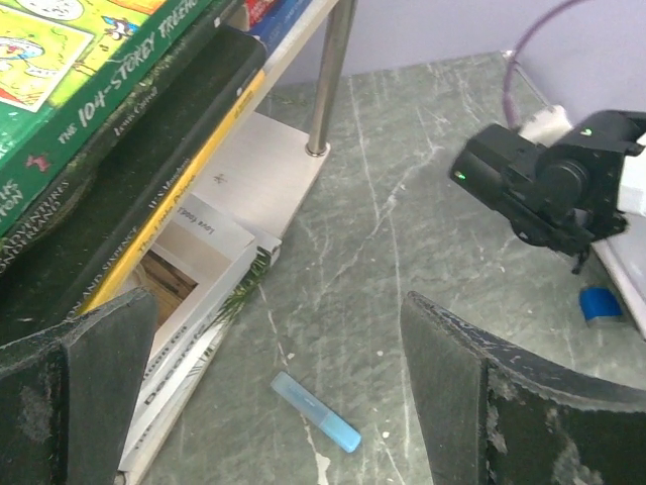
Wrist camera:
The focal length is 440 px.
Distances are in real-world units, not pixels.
distance the spot at <139, 175> and the spot at <13, 381>
Round it.
Answer: approximately 5 inches
How far is the spot at <323, 400> to the spot at <481, 380>? Round it.
Answer: approximately 18 inches
Tell me the distance from the viewpoint to the spot at <323, 400>. Round it.
Answer: approximately 20 inches
